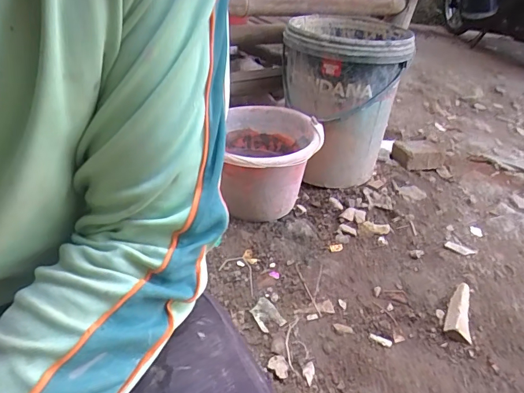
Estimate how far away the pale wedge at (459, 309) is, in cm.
76.6
